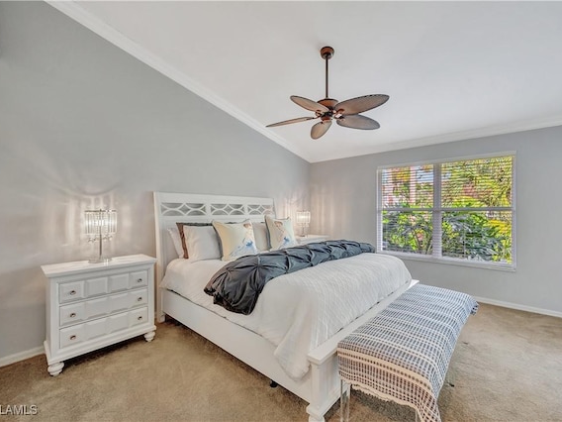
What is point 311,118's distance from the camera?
97.4 inches

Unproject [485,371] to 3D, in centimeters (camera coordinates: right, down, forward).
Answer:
(167, 132, 217)

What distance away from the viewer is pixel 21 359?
2.42 m

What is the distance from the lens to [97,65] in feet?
9.47

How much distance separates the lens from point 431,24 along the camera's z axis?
7.30ft

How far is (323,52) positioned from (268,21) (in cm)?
57

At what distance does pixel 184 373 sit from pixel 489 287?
3.96 meters

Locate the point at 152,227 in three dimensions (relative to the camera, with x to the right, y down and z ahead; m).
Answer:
(-1.57, 0.20, 3.33)

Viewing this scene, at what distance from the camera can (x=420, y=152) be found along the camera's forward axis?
13.9ft

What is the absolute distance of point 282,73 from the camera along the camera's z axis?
311 centimetres

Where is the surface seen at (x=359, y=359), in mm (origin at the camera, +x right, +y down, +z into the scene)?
(455, 853, 1542)

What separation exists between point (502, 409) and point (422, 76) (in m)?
2.93

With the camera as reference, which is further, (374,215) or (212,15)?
(374,215)

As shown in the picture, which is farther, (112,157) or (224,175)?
(224,175)

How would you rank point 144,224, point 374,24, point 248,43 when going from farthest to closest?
point 144,224
point 248,43
point 374,24

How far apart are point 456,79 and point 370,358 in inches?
113

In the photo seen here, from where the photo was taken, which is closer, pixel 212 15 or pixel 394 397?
pixel 394 397

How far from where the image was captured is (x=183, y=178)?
3604 millimetres

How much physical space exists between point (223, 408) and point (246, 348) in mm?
411

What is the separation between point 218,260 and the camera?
3.02m

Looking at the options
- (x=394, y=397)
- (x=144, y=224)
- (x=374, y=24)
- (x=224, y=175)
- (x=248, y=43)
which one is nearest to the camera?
(x=394, y=397)

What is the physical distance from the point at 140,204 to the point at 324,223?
3.41m

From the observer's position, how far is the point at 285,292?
1.87 metres
